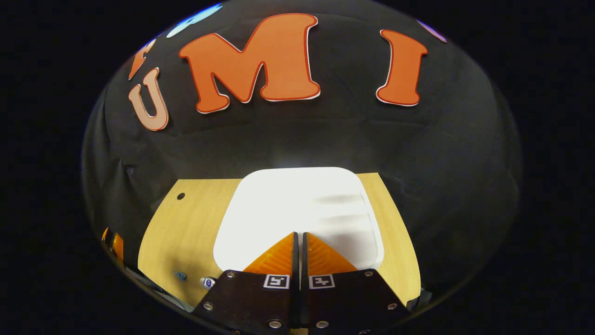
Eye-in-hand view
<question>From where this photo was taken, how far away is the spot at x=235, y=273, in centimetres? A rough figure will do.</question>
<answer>6 cm</answer>
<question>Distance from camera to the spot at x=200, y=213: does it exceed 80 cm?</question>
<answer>Nope</answer>
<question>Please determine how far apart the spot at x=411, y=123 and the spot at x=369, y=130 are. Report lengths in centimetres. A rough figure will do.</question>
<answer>17 cm</answer>
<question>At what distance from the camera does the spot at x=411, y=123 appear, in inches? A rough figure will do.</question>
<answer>15 in</answer>
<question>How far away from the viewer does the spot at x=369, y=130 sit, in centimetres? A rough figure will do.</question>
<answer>45 cm</answer>
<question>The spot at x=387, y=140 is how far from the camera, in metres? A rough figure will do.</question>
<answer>0.47 m</answer>
